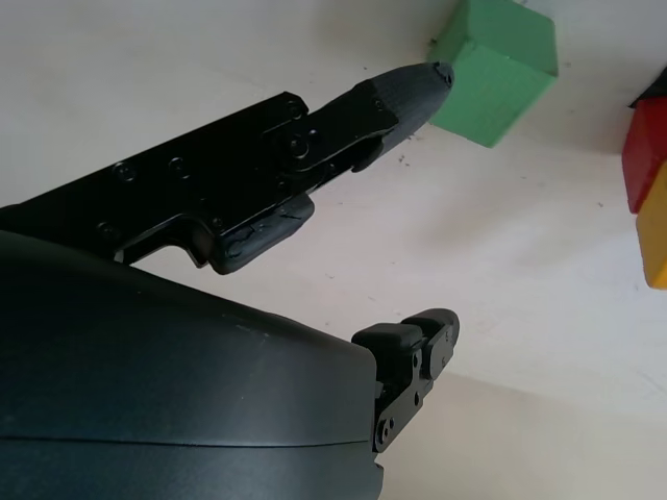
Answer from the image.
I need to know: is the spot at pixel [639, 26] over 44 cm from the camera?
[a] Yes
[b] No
[b]
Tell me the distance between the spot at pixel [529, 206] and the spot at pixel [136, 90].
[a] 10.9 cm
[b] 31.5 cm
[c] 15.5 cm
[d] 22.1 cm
[b]
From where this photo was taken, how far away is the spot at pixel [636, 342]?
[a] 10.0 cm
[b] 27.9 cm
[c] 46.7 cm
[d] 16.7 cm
[c]
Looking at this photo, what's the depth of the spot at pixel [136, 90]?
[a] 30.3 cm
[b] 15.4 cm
[a]
